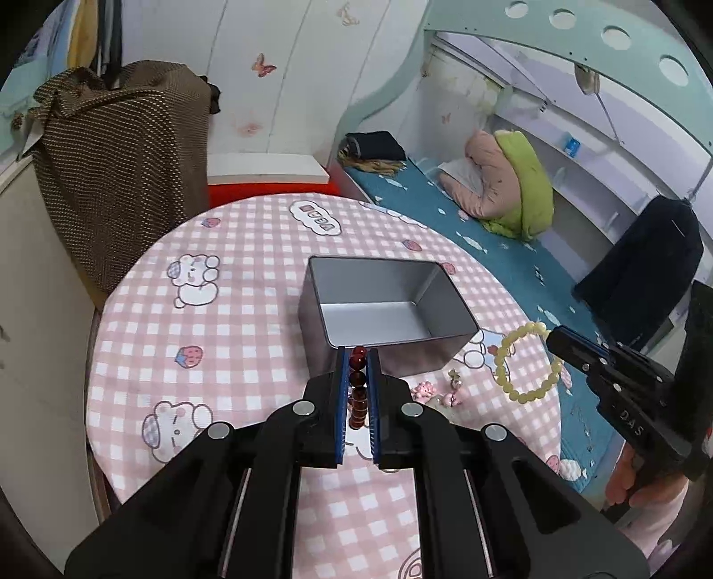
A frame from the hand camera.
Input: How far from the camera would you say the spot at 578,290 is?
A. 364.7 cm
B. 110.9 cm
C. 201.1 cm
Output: B
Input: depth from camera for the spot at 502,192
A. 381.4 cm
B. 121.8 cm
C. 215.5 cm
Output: B
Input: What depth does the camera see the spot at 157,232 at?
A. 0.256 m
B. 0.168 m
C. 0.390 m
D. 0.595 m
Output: D
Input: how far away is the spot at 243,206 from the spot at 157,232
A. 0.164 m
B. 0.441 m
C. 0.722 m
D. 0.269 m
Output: B
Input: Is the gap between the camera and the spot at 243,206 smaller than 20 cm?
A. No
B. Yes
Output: A
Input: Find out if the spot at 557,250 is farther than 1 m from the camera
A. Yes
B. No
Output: A
